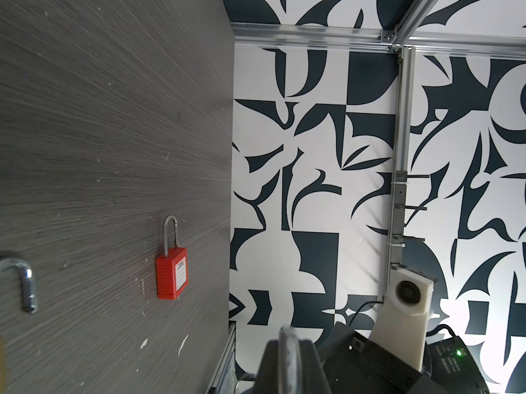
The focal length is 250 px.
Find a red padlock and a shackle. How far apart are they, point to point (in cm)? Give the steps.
Red padlock: at (172, 276), depth ≈ 27.7 cm
Shackle: at (6, 262), depth ≈ 12.5 cm
Offset across the image ≈ 4.4 cm
Depth offset = 27.7 - 12.5 = 15.2 cm
Straight-line distance = √(offset across the image² + depth offset²) = √(4.4² + 15.2²) = 15.8 cm
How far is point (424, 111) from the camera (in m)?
0.672
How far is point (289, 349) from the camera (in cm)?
7.3
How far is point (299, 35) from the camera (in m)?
0.637
